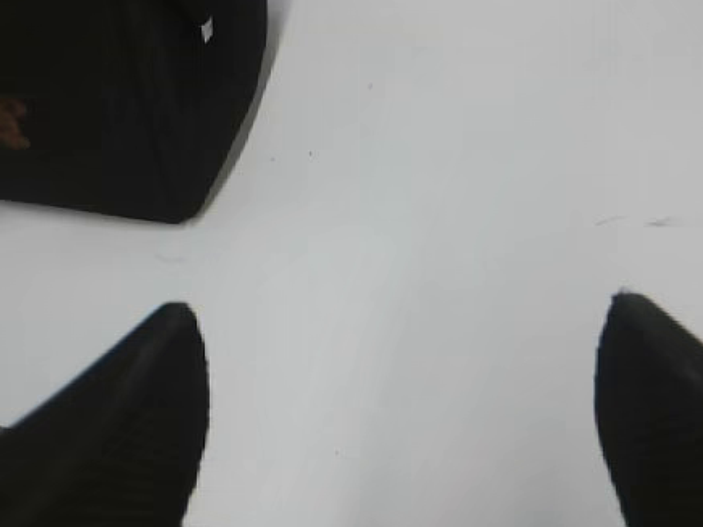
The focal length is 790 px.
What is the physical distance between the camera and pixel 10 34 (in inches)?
11.95

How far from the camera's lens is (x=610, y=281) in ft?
1.23

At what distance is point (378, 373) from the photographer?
0.35m

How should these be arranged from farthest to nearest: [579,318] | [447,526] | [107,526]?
1. [579,318]
2. [447,526]
3. [107,526]

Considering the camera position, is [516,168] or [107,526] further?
[516,168]

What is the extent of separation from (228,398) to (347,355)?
54mm

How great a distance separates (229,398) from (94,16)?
164 millimetres

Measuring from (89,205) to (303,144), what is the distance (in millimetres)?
109

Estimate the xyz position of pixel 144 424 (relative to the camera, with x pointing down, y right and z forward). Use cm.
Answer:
(1.9, -2.4, 9.8)

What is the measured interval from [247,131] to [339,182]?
0.194 ft

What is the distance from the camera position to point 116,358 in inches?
3.99

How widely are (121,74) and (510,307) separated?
19.7 cm

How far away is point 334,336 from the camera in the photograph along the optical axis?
1.188 feet

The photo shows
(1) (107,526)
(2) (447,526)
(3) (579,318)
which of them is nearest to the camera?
(1) (107,526)

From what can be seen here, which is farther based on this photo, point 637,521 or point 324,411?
point 324,411

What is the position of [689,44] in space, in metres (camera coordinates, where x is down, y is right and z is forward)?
(-0.130, 0.201, 0.451)

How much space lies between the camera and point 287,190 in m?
0.40

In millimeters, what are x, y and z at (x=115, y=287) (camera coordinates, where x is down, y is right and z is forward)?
(10, -108, 376)

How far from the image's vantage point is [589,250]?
0.38 metres

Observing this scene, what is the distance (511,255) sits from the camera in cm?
38.2

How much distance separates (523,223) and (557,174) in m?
0.04

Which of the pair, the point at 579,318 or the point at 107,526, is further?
the point at 579,318

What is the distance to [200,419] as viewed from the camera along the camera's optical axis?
121mm
